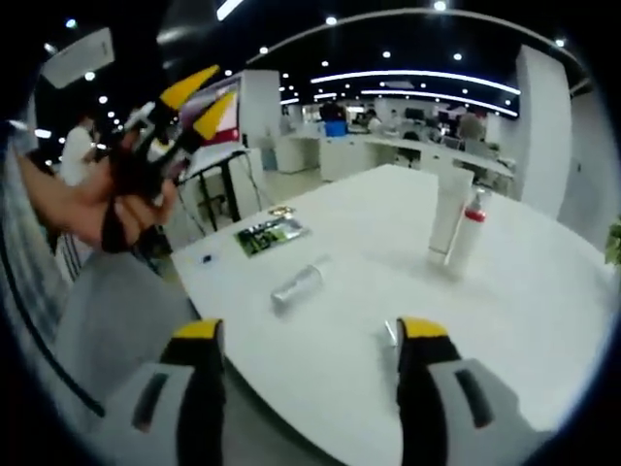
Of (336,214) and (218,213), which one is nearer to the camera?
(336,214)

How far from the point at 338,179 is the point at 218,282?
2.916 meters

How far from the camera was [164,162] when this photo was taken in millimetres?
143

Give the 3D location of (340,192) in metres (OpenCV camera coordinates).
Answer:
(0.099, -0.133, 0.682)

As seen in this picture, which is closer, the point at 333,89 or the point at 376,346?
the point at 376,346

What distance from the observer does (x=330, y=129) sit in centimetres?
284.0

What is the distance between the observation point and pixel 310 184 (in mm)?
3140

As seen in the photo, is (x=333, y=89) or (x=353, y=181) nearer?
(x=353, y=181)

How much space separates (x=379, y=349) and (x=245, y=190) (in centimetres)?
205.0

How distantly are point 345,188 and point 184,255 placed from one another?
1.849 feet

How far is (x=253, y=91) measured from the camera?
3.553 m

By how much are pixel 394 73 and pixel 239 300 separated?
5513 mm

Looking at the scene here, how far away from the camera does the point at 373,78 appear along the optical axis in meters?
4.170

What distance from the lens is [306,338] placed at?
23.3 centimetres

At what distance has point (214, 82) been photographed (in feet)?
11.394

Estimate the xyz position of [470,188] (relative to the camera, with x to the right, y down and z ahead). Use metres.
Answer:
(0.250, -0.067, 0.243)

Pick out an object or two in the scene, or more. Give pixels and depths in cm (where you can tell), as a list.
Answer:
- white tube [448, 216]: 28.0 cm
- red cap [474, 216]: 23.6 cm
- white table [543, 291]
- green printed packet [270, 234]: 45.8 cm
- clear bottle [296, 286]

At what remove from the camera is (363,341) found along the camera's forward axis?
22.2cm
